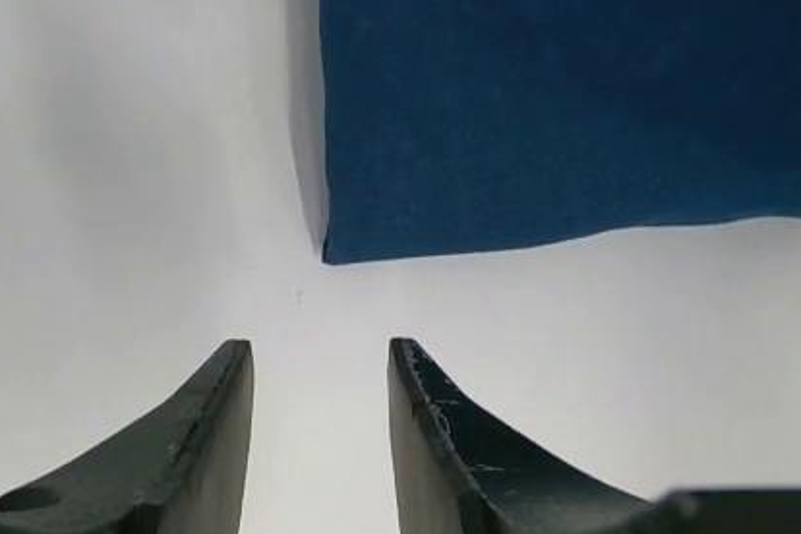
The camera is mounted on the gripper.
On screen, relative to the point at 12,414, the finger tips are higher.
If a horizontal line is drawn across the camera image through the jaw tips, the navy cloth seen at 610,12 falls above it.
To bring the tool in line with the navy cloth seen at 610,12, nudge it right.
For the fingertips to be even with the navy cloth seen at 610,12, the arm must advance 92 millimeters.
